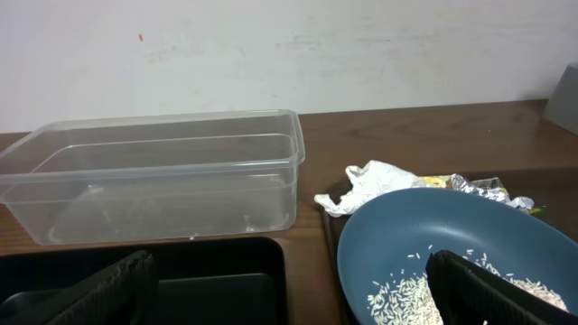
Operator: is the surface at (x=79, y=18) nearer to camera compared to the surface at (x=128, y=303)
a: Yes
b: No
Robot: b
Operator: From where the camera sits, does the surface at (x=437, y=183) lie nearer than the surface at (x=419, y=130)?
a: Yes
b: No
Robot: a
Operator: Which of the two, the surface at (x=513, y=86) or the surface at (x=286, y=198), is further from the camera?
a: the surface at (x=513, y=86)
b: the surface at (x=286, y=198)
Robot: a
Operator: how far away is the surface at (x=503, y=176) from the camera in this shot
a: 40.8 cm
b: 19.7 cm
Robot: a
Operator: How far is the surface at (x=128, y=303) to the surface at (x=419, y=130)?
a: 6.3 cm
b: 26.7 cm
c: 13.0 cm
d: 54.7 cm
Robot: d
